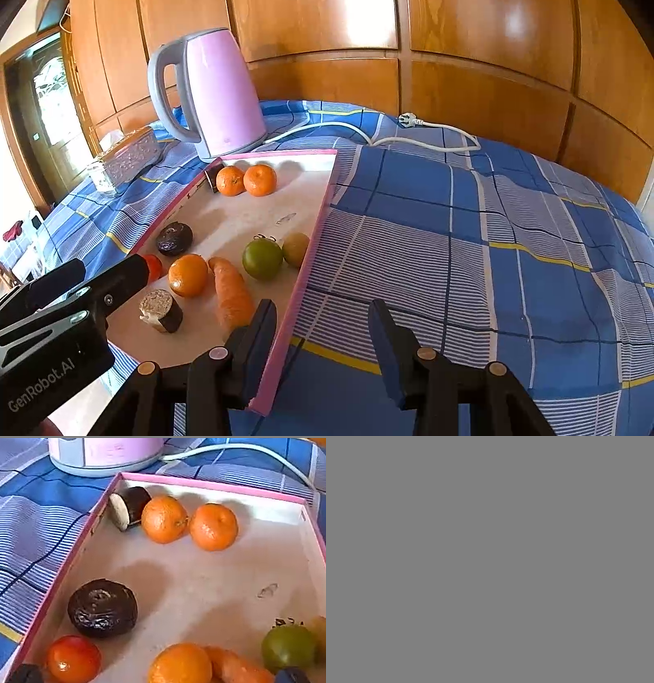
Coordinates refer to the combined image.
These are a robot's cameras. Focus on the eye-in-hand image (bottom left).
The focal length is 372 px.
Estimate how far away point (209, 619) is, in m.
0.25
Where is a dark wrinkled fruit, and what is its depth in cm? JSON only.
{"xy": [102, 608], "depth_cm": 22.0}
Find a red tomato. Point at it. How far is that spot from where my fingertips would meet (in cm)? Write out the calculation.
Where the fingertips would meet: at (156, 664), depth ≈ 13.1 cm
Red tomato: at (73, 660), depth ≈ 19.2 cm
Forward = object depth − fingertip depth = 19.2 − 13.1 = 6.1 cm
Right of the fingertips ≈ -4.4 cm
Down from the fingertips ≈ 1.5 cm
Total distance = √(forward² + right² + down²) = √(6.1² + (-4.4)² + 1.5²) = 7.7 cm
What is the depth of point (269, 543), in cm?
32.5
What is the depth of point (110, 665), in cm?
21.5
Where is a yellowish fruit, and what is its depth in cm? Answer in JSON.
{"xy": [325, 638], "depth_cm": 21.4}
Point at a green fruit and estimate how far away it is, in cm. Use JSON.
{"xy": [289, 648], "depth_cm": 20.1}
